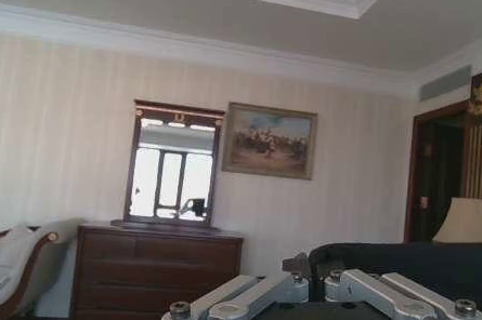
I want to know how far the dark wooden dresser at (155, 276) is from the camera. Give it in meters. 3.07 meters
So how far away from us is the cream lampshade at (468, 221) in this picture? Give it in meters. 2.64 meters
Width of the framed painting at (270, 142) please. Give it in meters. 0.81 meters
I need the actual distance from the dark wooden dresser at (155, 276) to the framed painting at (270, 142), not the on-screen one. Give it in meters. 1.47 meters
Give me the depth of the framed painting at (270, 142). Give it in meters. 3.78 meters
